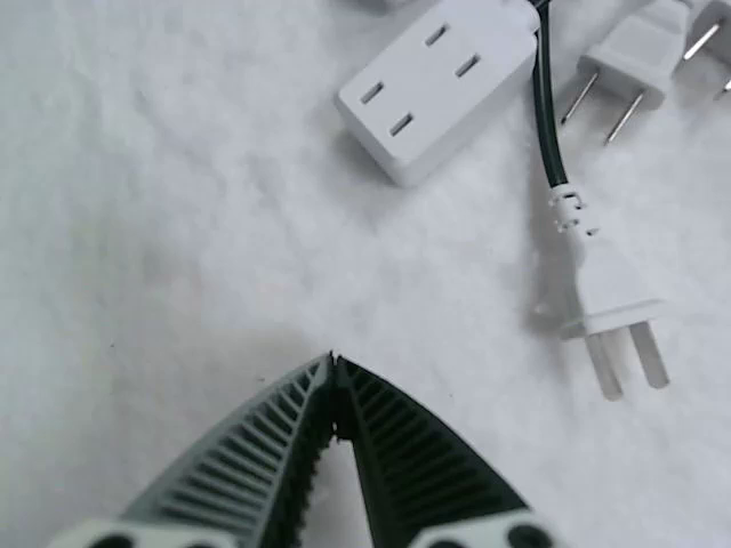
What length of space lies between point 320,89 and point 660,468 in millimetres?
122

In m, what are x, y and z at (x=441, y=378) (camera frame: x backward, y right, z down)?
(-0.125, 0.021, 0.027)

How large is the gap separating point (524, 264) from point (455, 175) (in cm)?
2.7

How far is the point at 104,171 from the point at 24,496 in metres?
0.092

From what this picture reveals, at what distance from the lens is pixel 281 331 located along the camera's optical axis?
133 millimetres

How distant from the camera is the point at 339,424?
11.4cm

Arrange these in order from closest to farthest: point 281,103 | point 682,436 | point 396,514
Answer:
point 396,514
point 682,436
point 281,103

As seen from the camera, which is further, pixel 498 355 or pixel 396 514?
pixel 498 355

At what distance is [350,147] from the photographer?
0.135 meters

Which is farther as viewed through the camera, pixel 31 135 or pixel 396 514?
pixel 31 135

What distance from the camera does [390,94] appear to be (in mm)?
127

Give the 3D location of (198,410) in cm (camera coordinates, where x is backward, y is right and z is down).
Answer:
(-13.5, -4.1, 3.7)

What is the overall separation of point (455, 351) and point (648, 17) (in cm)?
9.1

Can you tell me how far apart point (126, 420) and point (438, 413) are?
0.082 m

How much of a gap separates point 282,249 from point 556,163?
0.070 metres

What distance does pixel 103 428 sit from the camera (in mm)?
140

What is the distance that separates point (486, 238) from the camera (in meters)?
0.126

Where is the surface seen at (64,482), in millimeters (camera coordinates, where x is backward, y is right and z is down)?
(-140, -78, 58)

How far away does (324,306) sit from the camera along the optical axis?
0.132m

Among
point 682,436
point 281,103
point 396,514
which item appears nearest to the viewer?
point 396,514

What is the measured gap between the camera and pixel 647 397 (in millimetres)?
117

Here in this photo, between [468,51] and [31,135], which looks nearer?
[468,51]

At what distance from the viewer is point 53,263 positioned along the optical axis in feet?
0.487
